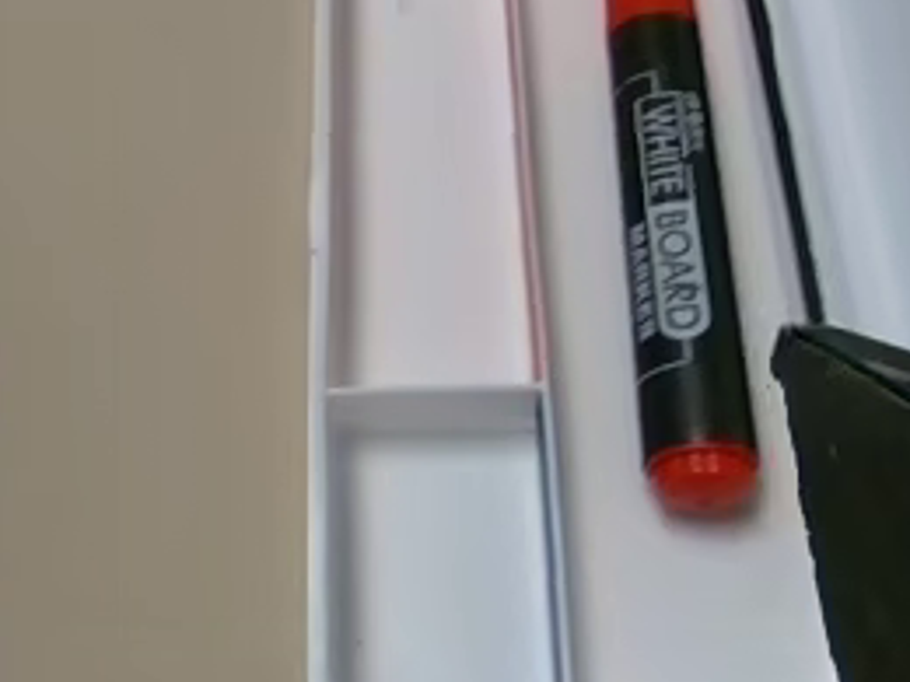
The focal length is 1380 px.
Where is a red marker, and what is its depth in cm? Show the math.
Location: (694, 403)
Edge pixels: (624, 217), (718, 205)
Span in the image = √((718 - 624)² + (217 - 205)²) = 95 px
Physical span ≈ 1.5 cm
Depth = focal length × physical span / span in the image = 1380 × 1.5 / 95 = 21.8 cm
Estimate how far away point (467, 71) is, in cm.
26.8
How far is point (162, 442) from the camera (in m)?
0.237
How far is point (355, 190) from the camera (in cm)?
25.7
